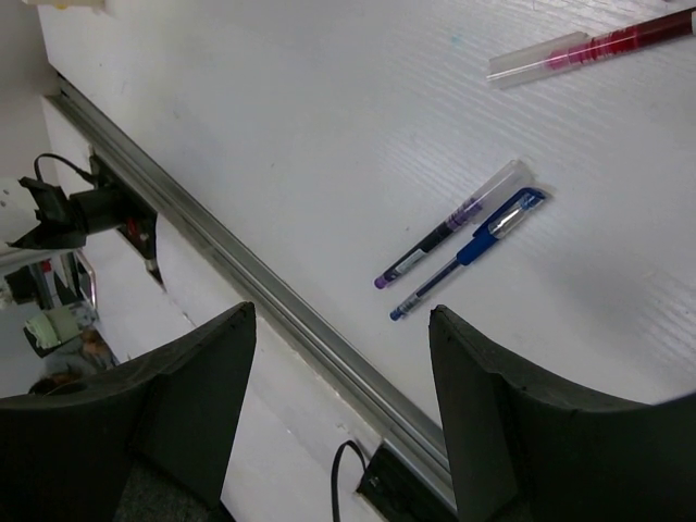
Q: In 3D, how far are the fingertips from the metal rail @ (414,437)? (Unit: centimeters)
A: 26.9 cm
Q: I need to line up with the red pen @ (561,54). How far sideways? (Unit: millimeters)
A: right: 98 mm
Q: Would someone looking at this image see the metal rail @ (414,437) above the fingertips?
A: no
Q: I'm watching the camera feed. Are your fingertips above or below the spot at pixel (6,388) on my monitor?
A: above
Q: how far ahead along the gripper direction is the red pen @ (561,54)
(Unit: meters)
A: 0.114 m
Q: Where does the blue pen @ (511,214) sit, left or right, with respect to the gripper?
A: right
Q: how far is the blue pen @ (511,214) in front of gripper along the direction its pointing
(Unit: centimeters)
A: 8.8 cm
